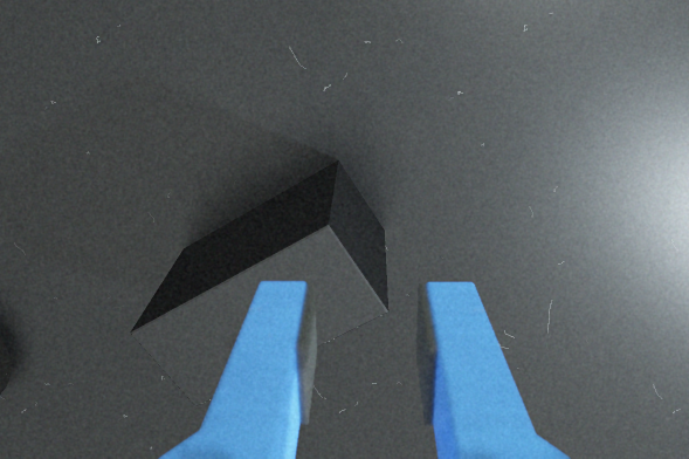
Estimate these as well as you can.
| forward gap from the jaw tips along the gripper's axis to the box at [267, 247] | 0.14 metres |
